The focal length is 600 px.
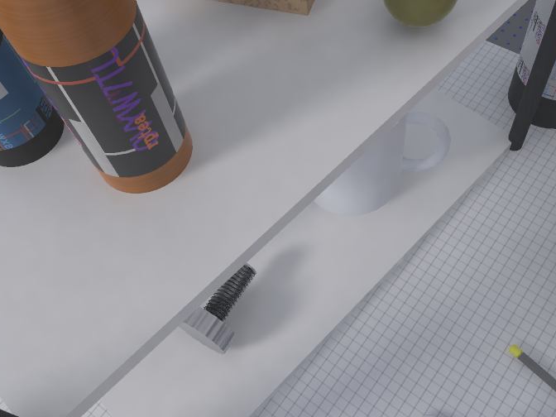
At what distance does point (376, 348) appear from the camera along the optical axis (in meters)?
0.472

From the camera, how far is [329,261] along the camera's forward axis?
503 mm

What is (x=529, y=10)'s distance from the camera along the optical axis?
6.243 ft

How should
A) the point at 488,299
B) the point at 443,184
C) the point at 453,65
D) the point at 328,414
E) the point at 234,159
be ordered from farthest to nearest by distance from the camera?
the point at 443,184
the point at 488,299
the point at 328,414
the point at 453,65
the point at 234,159

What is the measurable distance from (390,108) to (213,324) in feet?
0.716

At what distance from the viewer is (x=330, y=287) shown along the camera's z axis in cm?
49.1

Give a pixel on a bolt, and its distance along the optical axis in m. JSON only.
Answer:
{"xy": [215, 311], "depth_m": 0.459}

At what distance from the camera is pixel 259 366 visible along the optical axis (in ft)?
1.527

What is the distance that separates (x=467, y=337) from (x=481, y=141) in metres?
0.186

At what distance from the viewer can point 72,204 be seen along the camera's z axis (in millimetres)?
304

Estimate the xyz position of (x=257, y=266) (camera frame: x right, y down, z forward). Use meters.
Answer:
(-0.017, 0.050, 0.509)

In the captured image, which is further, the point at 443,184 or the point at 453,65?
the point at 443,184

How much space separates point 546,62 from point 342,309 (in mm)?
249

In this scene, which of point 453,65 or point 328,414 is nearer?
point 453,65

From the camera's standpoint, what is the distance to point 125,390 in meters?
0.470

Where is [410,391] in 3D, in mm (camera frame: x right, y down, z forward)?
(102, 140, 452)

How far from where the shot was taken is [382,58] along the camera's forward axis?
32.9 cm

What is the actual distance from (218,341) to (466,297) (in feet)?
0.671
